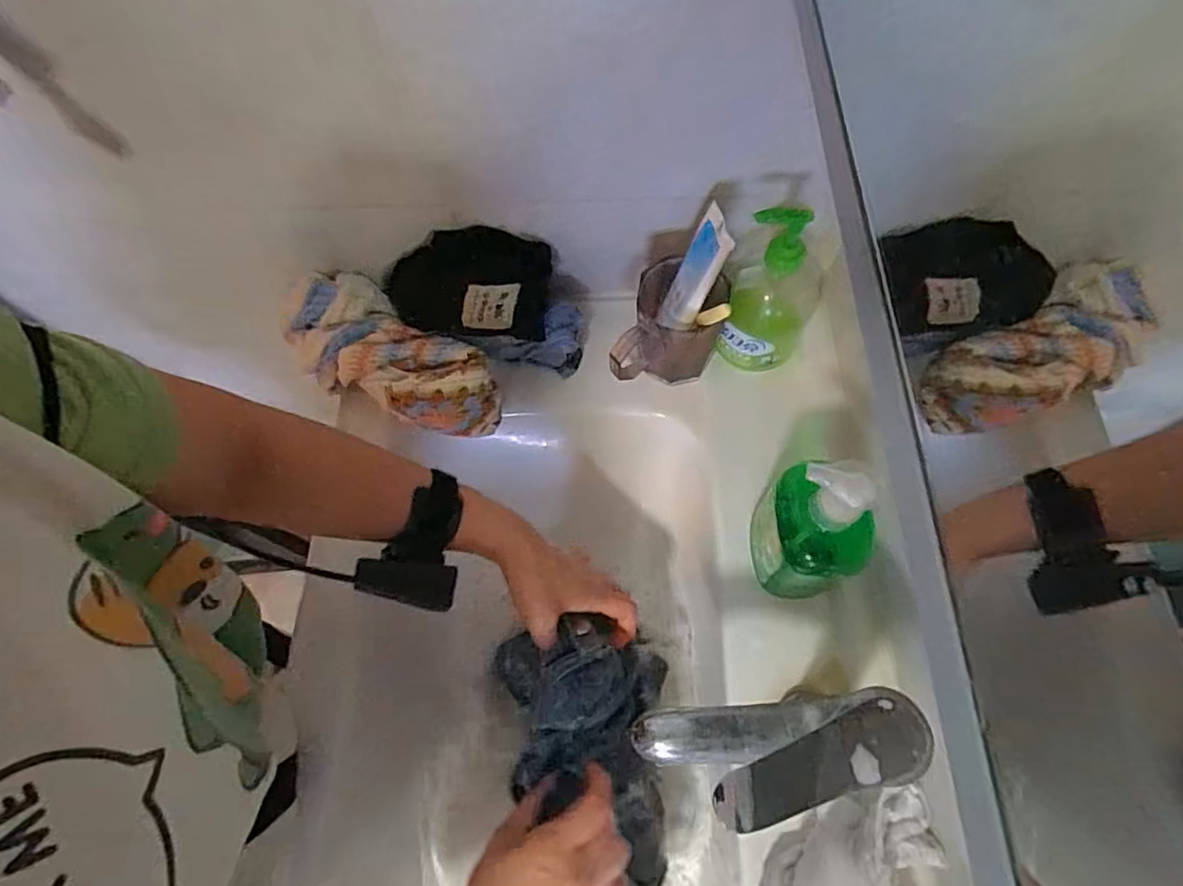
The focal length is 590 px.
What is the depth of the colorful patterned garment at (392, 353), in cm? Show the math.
Edges: (296, 299), (494, 431)
True size: about 22.1 cm
Size in pixels = sqrt((494 - 296)^2 + (431 - 299)^2) = 238 px
Distance = focal length * true size / size in pixels = 590 * 22.1 / 238 = 54.8 cm
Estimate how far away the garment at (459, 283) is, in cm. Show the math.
Edges: (383, 283), (550, 283)
True size: about 15.4 cm
Size in pixels = 550 - 383 = 167 px
Distance = focal length * true size / size in pixels = 590 * 15.4 / 167 = 54.4 cm
